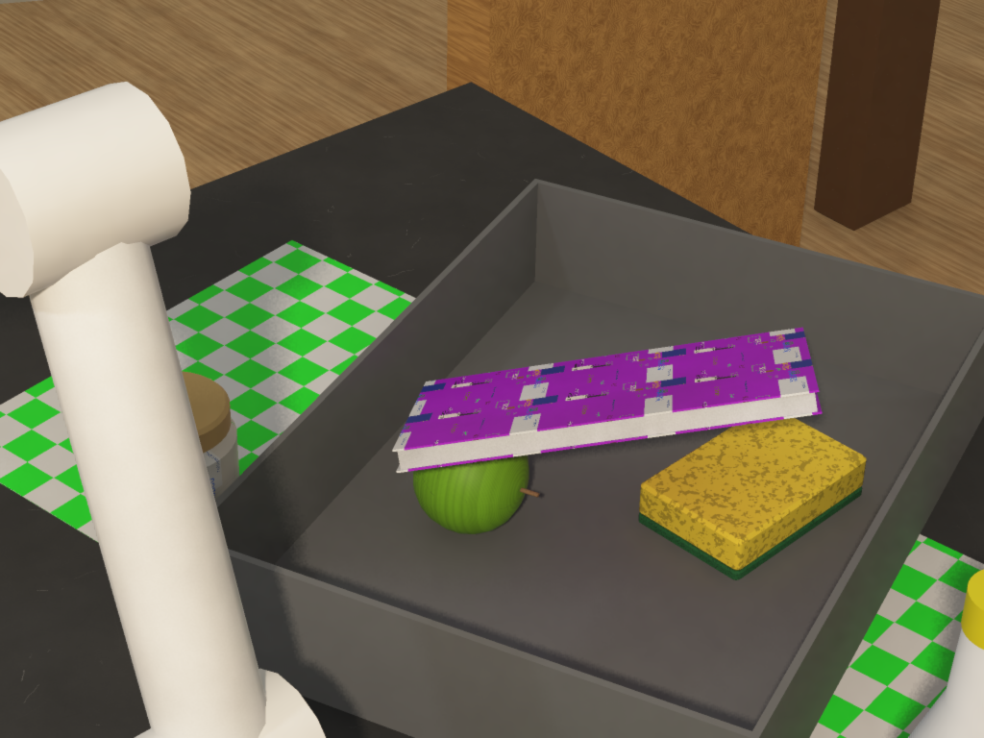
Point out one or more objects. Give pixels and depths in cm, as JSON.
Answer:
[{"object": "sponge", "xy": [750, 493], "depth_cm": 116.3}]

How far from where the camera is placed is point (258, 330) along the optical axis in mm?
1339

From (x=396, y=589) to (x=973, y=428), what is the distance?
14.17 inches

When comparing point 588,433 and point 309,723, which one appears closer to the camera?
point 309,723

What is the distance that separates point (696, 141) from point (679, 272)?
1175 mm

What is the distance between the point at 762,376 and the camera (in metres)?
1.081

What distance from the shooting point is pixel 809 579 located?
3.760 feet

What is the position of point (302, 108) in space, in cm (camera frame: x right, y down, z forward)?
(-27.2, -37.4, 311.0)

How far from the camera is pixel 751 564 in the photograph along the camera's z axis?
114.7 centimetres

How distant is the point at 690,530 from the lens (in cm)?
115.3

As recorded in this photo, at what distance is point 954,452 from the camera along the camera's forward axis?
121.6 centimetres

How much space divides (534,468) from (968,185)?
6.128 ft

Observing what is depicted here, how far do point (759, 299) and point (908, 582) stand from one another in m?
0.233

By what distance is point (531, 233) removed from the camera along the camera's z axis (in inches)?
53.46

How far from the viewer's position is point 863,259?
2.792 metres

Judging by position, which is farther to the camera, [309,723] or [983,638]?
[309,723]

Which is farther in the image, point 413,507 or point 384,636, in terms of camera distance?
point 413,507

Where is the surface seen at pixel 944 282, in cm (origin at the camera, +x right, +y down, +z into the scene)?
(57.4, -11.0, 275.1)
